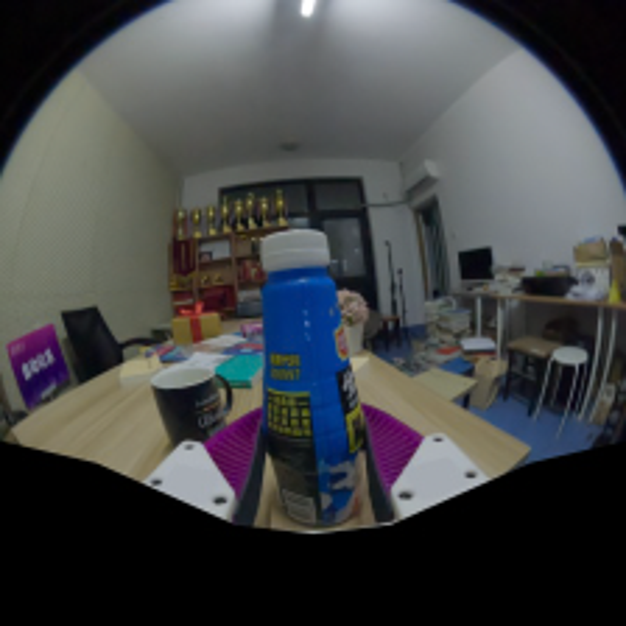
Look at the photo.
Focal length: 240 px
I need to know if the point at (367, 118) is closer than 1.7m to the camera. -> no
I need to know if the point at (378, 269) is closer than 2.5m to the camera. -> no
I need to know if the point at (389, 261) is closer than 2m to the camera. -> no
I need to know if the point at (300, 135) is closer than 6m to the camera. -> yes
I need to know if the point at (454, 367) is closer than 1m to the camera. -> no
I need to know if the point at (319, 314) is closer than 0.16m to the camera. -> yes
